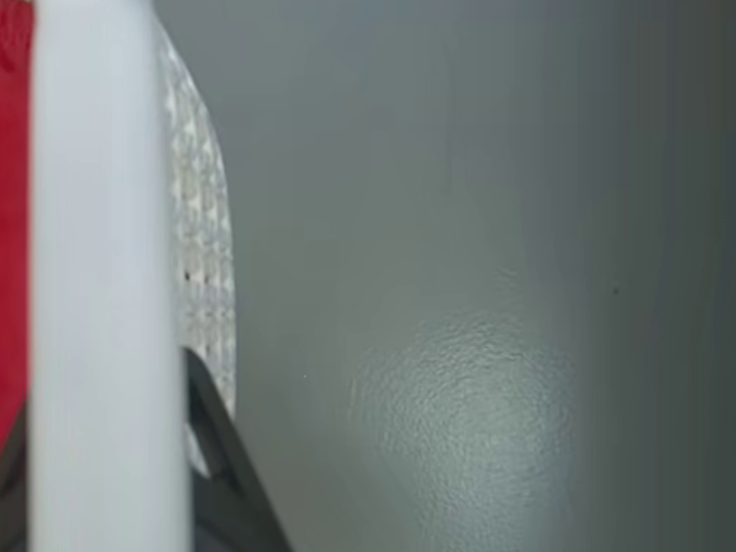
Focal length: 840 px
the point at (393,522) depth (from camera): 22.1 cm
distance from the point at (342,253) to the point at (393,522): 6.9 cm
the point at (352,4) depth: 22.8 cm
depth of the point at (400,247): 22.4 cm
